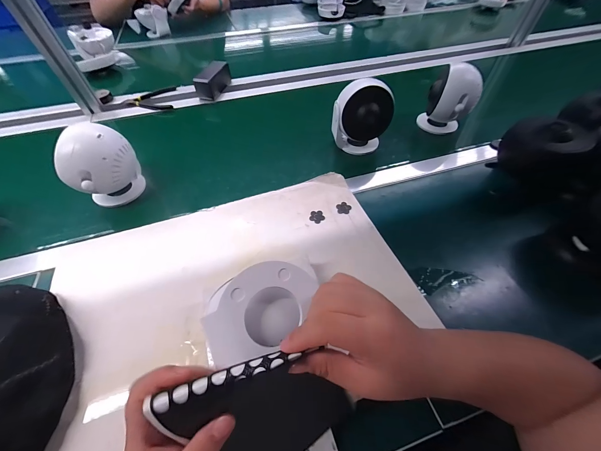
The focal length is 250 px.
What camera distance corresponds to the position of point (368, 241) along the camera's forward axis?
405 mm

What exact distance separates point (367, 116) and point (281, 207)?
250 millimetres

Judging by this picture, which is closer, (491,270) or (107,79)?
(491,270)

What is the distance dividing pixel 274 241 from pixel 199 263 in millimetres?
119

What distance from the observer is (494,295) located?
360mm

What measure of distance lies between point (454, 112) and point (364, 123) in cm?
21.8

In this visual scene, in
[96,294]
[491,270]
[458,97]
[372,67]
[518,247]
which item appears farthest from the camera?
[372,67]

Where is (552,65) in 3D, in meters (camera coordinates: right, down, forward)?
(1.086, -0.690, 1.095)

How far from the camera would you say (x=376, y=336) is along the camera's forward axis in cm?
15.7

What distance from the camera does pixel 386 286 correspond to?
0.355m

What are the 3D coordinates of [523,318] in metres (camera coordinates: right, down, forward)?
(0.302, 0.126, 0.343)

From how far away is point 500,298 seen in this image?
356 millimetres

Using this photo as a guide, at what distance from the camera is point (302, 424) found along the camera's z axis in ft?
0.802

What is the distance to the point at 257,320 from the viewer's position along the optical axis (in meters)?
0.222

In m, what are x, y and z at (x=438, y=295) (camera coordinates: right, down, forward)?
(0.198, 0.100, 0.362)

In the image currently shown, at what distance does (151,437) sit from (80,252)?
0.354 metres

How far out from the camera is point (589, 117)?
48.2 centimetres

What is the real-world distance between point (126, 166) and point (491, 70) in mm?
1330

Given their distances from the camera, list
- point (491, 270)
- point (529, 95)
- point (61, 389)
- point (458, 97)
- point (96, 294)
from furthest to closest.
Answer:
point (529, 95)
point (458, 97)
point (491, 270)
point (96, 294)
point (61, 389)

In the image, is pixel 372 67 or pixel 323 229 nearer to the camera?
pixel 323 229

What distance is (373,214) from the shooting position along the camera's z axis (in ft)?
1.520

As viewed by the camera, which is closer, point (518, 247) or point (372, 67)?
point (518, 247)

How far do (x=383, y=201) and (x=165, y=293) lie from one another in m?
0.392
